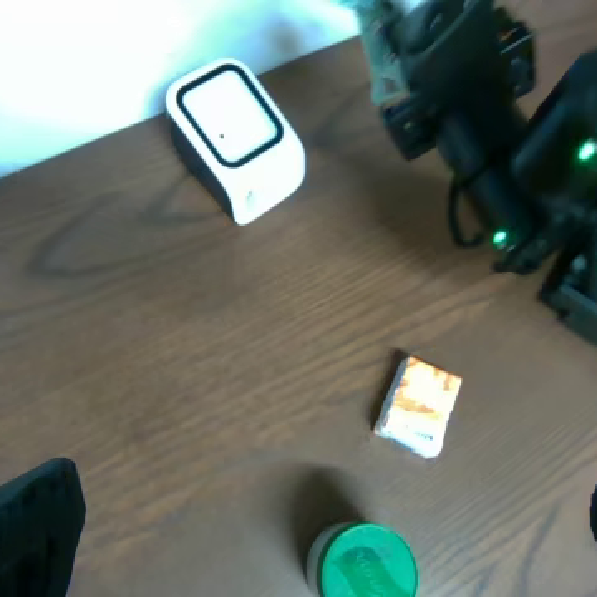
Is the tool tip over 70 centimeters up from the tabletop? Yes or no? no
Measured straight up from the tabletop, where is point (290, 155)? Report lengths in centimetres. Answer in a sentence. It's 5.7 centimeters up.
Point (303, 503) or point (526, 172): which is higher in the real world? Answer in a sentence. Point (526, 172) is higher.
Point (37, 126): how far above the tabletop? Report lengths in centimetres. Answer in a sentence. It's 4.3 centimeters up.
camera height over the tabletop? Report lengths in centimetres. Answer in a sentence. The camera is at 47.2 centimeters.
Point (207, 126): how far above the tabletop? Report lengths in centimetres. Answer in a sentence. It's 7.8 centimeters up.
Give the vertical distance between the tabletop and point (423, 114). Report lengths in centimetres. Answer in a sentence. Its height is 21.5 centimeters.
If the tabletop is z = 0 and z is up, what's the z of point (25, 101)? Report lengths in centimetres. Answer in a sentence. Its height is 7.3 centimeters.
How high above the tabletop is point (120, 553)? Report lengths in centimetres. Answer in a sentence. It's 0.0 centimeters up.
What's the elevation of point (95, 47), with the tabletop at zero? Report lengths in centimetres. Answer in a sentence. It's 10.2 centimeters up.
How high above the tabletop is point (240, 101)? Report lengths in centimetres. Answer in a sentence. It's 7.9 centimeters up.
